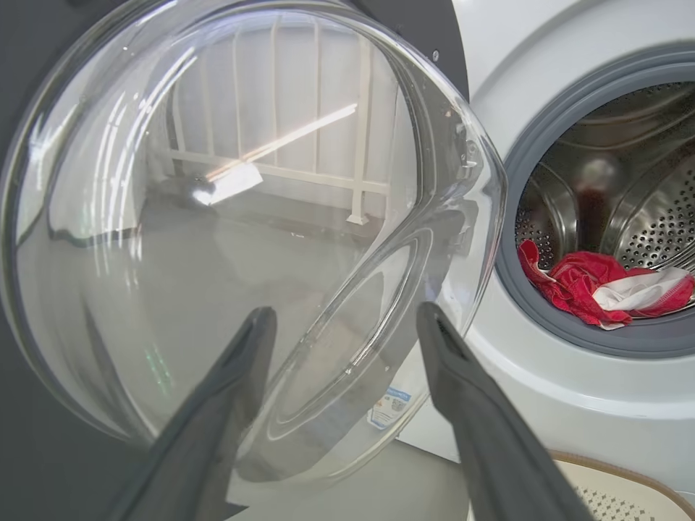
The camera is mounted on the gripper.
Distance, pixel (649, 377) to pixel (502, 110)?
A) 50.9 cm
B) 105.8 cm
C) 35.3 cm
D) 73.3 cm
C
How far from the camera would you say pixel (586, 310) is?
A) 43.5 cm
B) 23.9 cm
A
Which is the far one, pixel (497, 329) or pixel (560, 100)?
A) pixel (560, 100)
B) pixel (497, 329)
B
